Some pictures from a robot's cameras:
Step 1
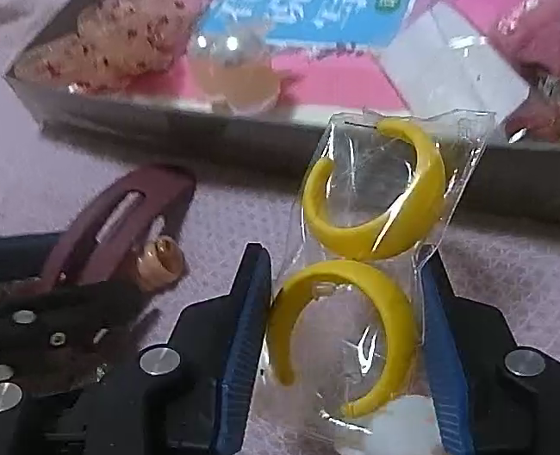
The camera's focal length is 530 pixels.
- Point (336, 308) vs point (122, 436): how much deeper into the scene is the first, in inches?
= 2.2
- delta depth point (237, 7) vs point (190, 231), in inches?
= 2.9
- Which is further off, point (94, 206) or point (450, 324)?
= point (94, 206)
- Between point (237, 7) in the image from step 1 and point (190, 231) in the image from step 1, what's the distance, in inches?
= 5.8
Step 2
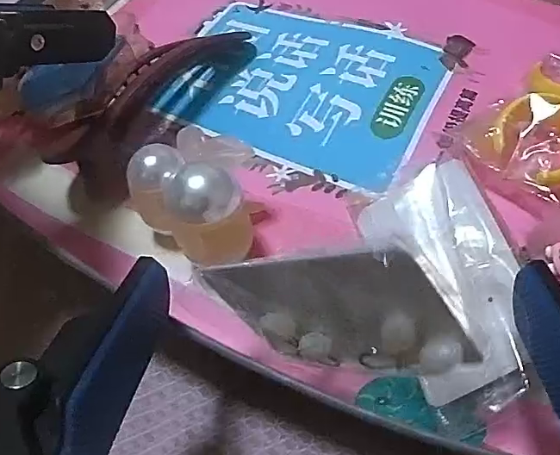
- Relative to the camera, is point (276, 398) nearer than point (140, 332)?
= No.
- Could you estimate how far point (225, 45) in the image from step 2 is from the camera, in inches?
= 8.9
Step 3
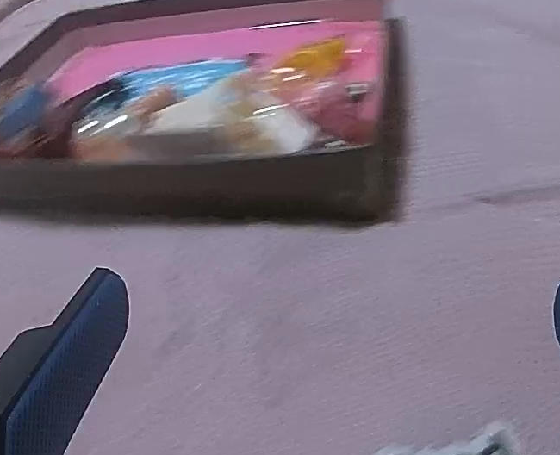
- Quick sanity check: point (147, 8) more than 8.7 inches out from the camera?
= Yes.
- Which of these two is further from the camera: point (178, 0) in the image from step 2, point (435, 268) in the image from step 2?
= point (178, 0) in the image from step 2
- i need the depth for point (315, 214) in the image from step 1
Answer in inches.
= 5.0
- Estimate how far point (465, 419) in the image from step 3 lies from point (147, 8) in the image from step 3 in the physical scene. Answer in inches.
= 16.1
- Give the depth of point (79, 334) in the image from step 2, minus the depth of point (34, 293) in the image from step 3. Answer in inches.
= -5.9
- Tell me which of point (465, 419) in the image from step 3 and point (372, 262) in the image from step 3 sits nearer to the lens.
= point (465, 419) in the image from step 3
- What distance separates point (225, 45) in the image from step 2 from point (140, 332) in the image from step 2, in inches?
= 6.3
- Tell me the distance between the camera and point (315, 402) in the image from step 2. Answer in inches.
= 5.8
